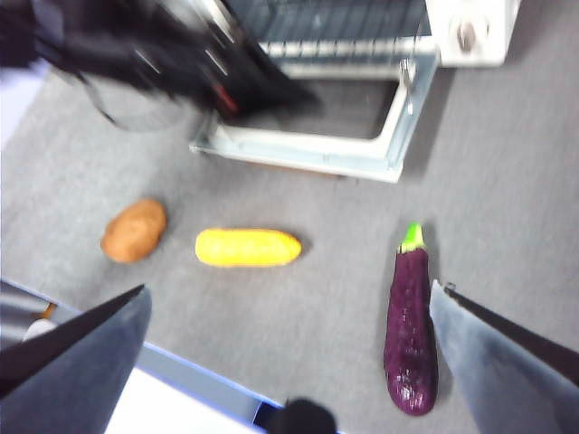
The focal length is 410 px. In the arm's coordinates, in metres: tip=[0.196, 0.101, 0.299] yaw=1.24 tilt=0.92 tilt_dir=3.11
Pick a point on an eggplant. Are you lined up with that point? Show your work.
Eggplant: pixel (411, 366)
Going straight down, the gripper lands at: (403, 382)
Gap right in the image ~ 0.007 m
Gap up in the image ~ 0.012 m
Image right, in the arm's axes = (cos(yaw), sin(yaw)) = (cos(1.24), sin(1.24)) = (0.325, 0.946)
Image up, in the arm's axes = (-sin(yaw), cos(yaw)) = (-0.946, 0.325)
Move = gap right * image right + gap up * image up = 0.007 * (0.325, 0.946) + 0.012 * (-0.946, 0.325) = (-0.009, 0.011) m
New position = tip + move = (0.196, 0.101) + (-0.009, 0.011) = (0.187, 0.112) m
Distance to move = sqrt((-0.009)**2 + 0.011**2) = 0.014 m
Lined up (within 0.02 m)? 0.014 < 0.02, so yes
